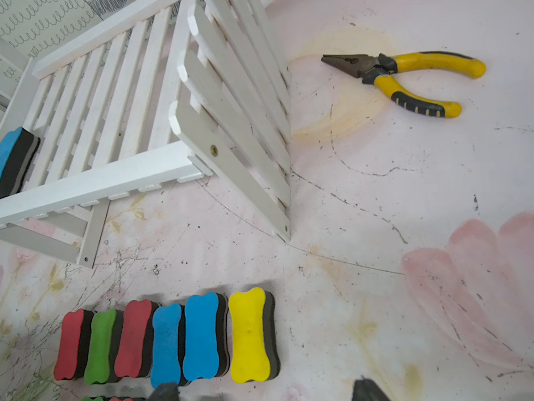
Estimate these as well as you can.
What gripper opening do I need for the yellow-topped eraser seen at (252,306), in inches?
roughly 1.4 in

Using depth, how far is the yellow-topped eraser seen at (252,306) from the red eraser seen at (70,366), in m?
0.233 m or so.

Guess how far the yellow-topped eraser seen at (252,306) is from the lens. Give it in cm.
Looks like 26.2 cm.

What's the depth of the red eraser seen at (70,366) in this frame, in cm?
Roughly 33.6 cm from the viewpoint.

